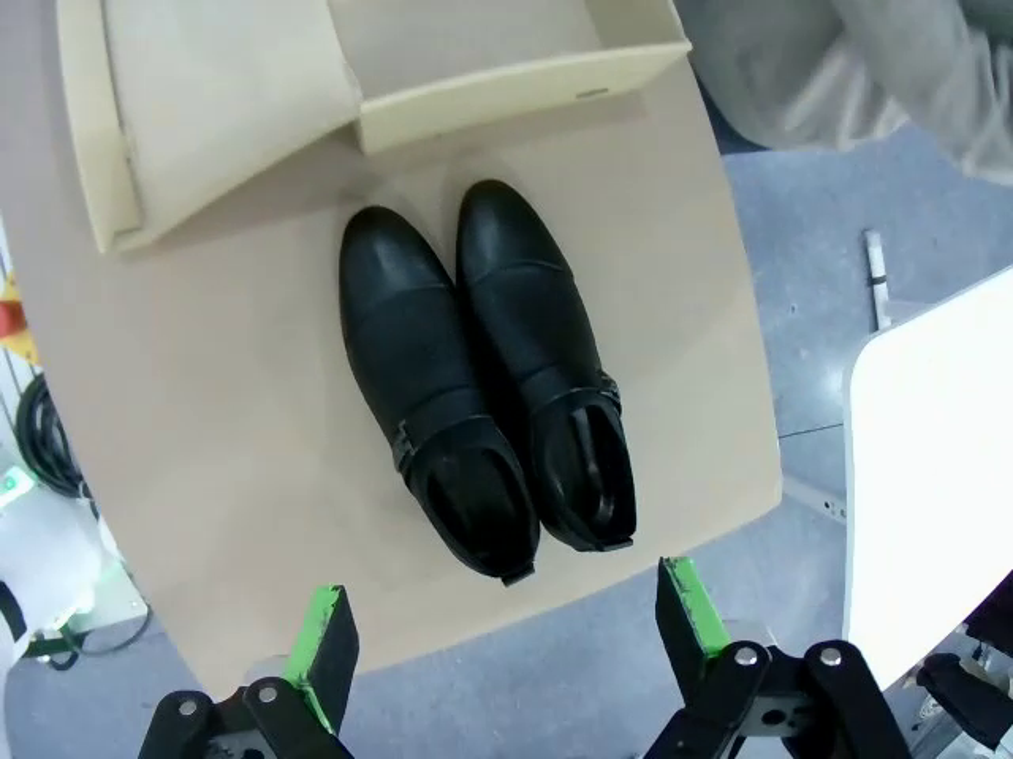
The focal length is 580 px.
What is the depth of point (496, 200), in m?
0.377
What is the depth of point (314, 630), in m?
0.114
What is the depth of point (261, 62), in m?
0.306
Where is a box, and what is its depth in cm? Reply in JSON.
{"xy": [192, 94], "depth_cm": 34.5}
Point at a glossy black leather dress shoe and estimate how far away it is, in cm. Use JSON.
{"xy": [405, 347], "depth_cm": 36.4}
